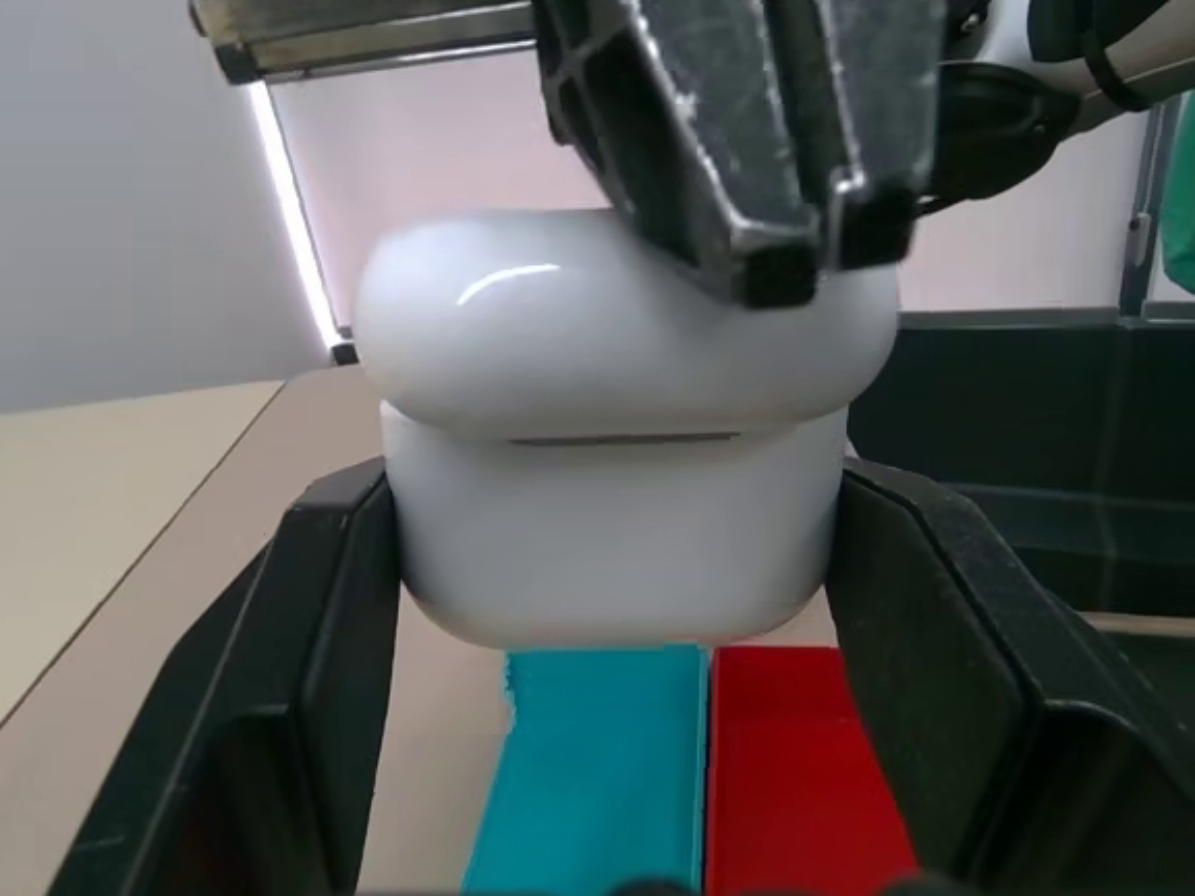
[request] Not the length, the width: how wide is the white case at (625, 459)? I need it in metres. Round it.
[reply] Probably around 0.05 m.
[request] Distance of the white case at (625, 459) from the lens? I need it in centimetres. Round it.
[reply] 8 cm.
